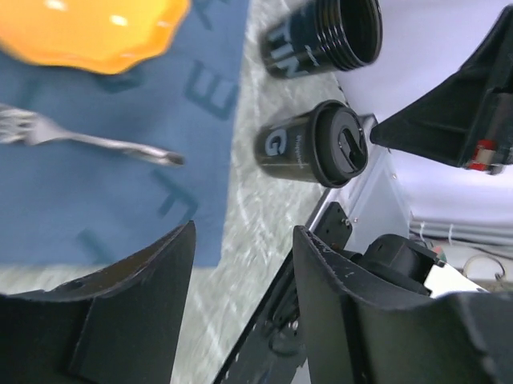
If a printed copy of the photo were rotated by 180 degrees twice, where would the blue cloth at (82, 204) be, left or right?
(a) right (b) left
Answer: b
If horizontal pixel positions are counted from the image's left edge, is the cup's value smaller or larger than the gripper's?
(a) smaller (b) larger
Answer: b
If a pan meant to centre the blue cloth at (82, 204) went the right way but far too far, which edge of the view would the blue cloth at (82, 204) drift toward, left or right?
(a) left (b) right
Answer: b
